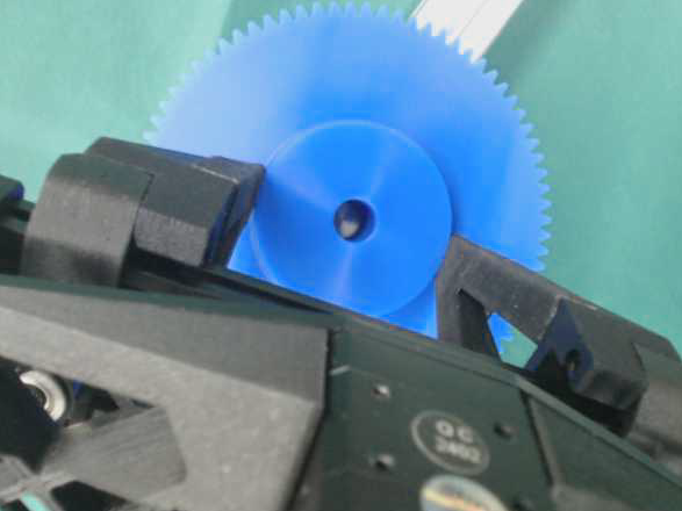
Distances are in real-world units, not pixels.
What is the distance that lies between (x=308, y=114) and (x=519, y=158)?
0.052 meters

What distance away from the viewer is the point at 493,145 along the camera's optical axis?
185 millimetres

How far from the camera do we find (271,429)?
8.8 cm

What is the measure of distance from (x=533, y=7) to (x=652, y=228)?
0.322 feet

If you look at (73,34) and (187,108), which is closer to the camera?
(187,108)

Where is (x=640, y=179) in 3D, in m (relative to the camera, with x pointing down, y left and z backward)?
(-0.030, -0.118, -0.297)

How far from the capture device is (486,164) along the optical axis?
185 millimetres

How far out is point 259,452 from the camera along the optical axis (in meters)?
0.088

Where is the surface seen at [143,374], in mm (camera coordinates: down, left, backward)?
(14, 24, -91)

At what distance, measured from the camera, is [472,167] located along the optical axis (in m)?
0.186

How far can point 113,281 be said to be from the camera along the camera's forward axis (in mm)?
115

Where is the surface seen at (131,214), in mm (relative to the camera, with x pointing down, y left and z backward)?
(-6, 32, -115)

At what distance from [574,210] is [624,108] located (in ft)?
0.143

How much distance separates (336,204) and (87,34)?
0.573ft

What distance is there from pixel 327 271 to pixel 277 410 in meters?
0.091

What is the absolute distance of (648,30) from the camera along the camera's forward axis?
29.1 centimetres

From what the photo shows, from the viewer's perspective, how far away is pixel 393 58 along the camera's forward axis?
0.617 feet

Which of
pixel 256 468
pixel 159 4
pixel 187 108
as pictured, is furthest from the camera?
pixel 159 4

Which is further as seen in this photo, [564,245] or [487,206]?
[564,245]

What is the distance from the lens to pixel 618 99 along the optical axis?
0.963 feet

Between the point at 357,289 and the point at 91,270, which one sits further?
the point at 357,289

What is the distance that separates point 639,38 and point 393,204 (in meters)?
0.175

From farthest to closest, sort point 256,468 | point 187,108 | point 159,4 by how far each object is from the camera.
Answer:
point 159,4 > point 187,108 > point 256,468
